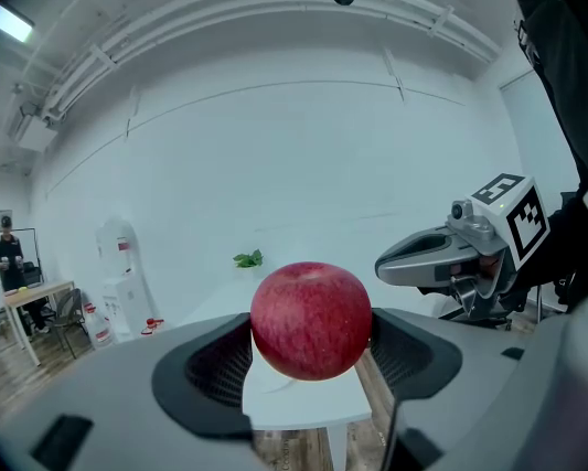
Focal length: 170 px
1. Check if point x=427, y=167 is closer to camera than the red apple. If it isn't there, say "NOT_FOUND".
no
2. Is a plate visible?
no
